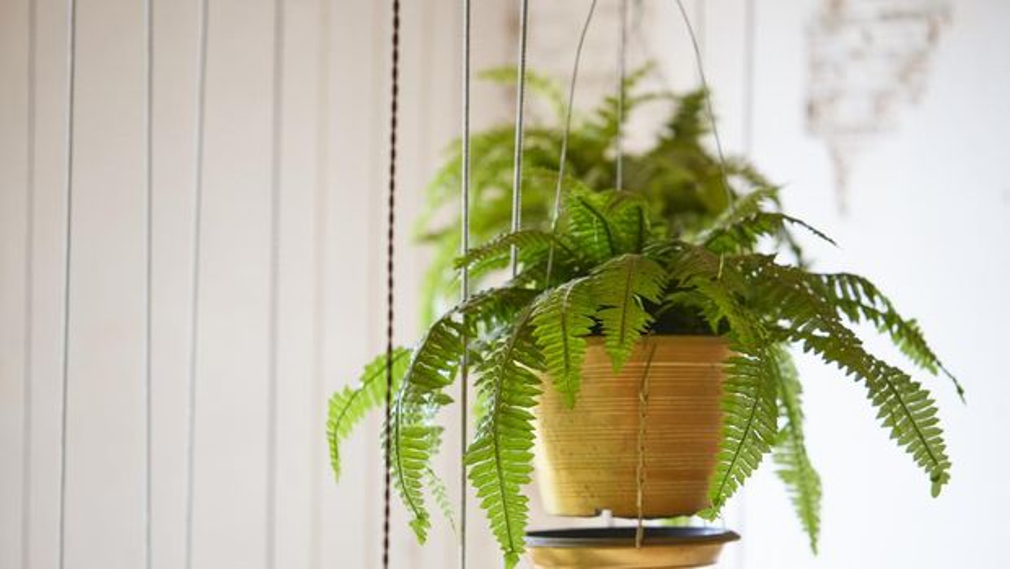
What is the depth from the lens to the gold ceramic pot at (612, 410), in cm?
147.6
